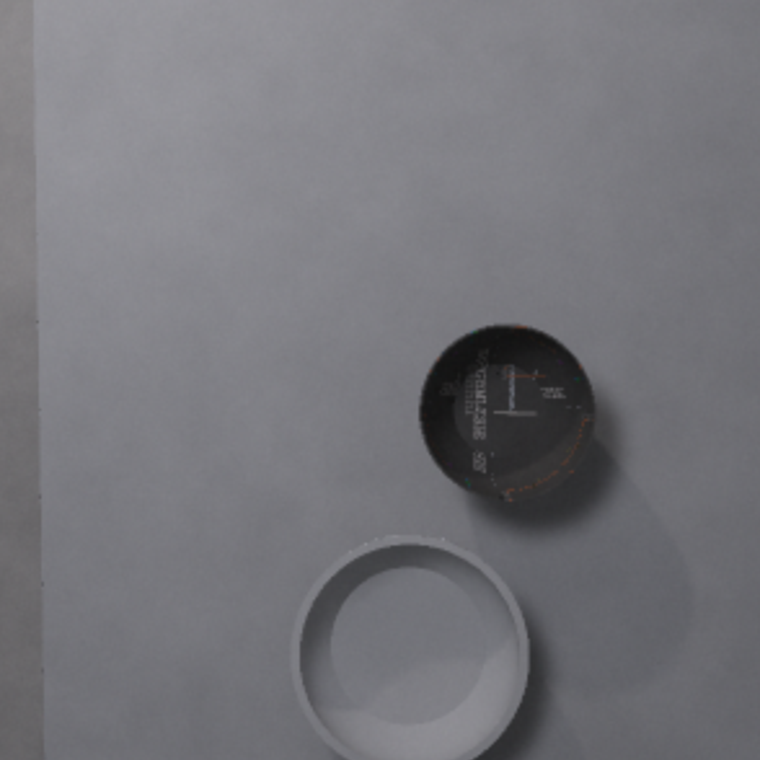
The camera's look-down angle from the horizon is 90 deg.
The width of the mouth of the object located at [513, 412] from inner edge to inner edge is 8.4cm.
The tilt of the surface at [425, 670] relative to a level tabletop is 0 deg.
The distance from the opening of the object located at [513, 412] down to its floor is 3.9cm.
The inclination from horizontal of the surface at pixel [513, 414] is 0 deg.
